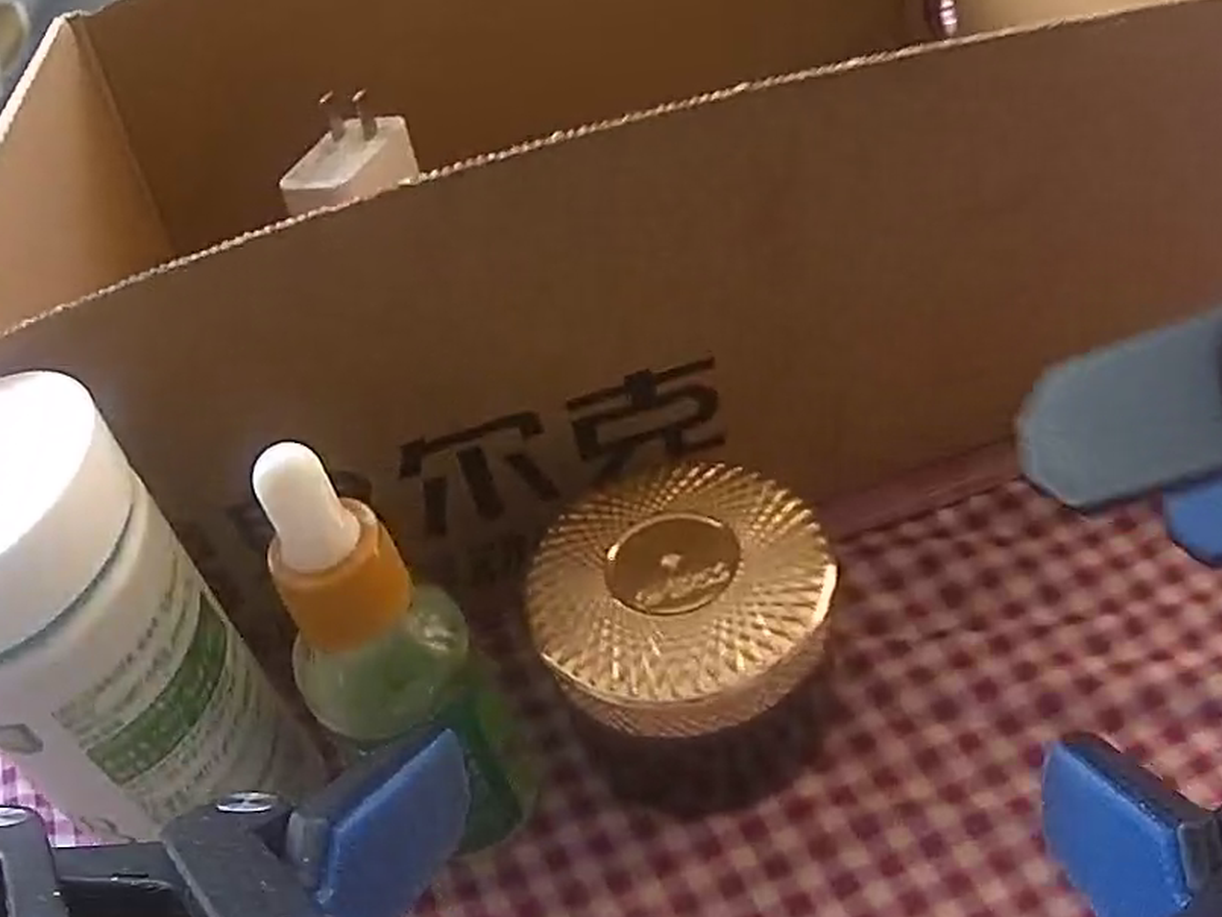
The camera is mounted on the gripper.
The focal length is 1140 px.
> If a background remover erased everything farther away than the nearer of the gold lid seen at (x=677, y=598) and the white bottle seen at (x=11, y=550), would the gold lid survive?
A. no B. yes
A
> Using clock directions with 12 straight ahead, is the white bottle seen at (x=11, y=550) nearer 9 o'clock or 3 o'clock for someone in front of the camera facing it?
A. 9 o'clock B. 3 o'clock
B
> An arrow in the image starts at the white bottle seen at (x=11, y=550) and ends at the gold lid. Ignoring vertical movement, which way does it point, left or right?
A. right B. left
A
> Suppose the image is mirrored across its horizontal midline. Is the cardboard box seen at (x=805, y=125) then right or left of centre?
A. right B. left
A
> Were the two exactly the same model, which would appear bigger in this gripper's view, the gold lid or the white bottle seen at (x=11, y=550)?
A. the white bottle B. the gold lid
A
